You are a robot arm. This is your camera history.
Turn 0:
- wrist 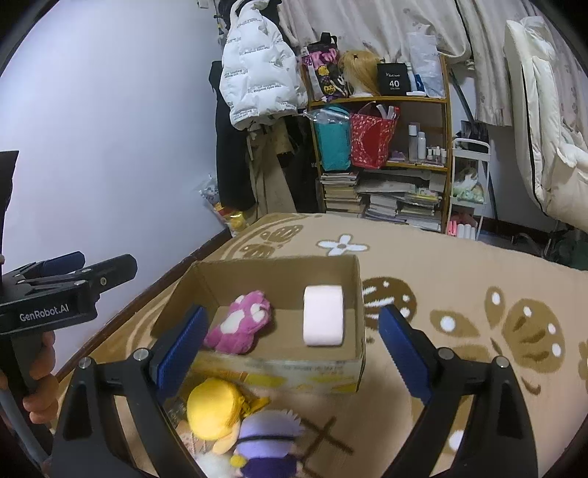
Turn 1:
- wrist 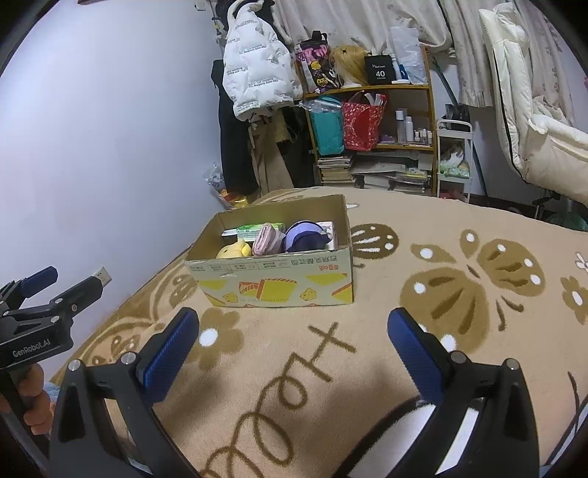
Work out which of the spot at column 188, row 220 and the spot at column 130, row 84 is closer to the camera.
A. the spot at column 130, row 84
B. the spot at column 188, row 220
A.
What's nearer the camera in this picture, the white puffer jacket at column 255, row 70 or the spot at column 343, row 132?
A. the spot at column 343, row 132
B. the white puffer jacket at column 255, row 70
B.
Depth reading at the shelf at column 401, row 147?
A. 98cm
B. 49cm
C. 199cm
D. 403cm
A.
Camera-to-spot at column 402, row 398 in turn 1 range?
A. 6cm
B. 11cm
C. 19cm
C.
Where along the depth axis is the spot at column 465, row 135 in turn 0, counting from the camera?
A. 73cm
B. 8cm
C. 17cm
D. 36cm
A.
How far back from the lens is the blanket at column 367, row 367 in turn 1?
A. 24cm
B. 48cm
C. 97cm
A.
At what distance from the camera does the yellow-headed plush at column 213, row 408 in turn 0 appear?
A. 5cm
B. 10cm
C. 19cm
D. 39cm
C.
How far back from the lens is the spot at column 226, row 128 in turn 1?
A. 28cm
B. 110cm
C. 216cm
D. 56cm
B.
